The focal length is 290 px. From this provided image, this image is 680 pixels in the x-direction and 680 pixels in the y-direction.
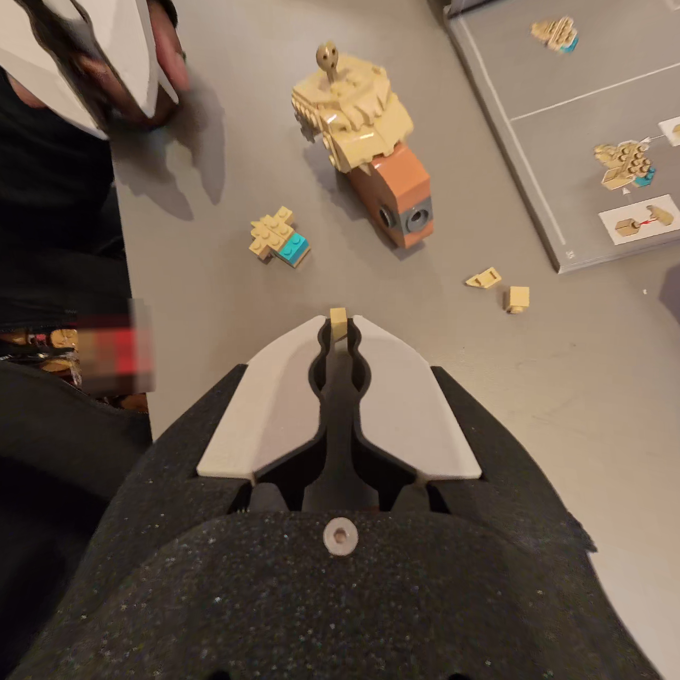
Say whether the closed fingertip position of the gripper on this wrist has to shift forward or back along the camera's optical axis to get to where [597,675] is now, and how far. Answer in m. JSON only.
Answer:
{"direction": "back", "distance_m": 0.107}

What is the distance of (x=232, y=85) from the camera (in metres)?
0.223

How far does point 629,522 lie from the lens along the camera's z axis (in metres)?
0.115

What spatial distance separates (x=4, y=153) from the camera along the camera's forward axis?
227 millimetres

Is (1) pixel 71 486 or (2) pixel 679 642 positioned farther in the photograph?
(1) pixel 71 486

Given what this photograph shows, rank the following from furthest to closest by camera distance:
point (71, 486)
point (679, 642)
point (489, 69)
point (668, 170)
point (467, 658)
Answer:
point (71, 486), point (489, 69), point (668, 170), point (679, 642), point (467, 658)

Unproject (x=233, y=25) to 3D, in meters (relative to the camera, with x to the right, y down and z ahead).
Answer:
(-0.089, -0.264, 0.239)

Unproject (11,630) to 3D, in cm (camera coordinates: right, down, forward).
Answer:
(-18.3, 16.2, 15.9)

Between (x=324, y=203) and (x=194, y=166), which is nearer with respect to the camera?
(x=324, y=203)

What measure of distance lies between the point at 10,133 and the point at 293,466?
1.116 feet

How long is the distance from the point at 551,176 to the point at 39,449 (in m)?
0.357

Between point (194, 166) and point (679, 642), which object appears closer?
point (679, 642)

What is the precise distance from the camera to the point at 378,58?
19.8 cm

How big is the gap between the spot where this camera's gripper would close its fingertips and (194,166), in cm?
17.4

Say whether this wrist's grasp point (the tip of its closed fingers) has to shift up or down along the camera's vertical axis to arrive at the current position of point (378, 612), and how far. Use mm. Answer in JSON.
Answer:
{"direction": "down", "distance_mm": 49}

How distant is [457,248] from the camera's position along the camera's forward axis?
0.510ft

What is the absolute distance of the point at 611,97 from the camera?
0.153m

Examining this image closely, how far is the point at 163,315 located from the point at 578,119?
26.7 cm

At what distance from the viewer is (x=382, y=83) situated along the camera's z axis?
0.404 ft

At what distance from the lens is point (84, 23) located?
0.150 metres

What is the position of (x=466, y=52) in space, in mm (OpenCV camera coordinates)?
(79, -178, 177)

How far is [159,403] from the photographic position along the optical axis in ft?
0.563

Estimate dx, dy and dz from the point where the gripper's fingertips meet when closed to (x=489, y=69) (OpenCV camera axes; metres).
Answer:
(0.091, -0.154, 0.029)

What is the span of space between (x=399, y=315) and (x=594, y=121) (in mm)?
146

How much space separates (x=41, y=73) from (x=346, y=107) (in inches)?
4.81

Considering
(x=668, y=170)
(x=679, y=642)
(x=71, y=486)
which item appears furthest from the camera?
(x=71, y=486)

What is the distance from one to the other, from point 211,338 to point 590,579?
0.180 meters
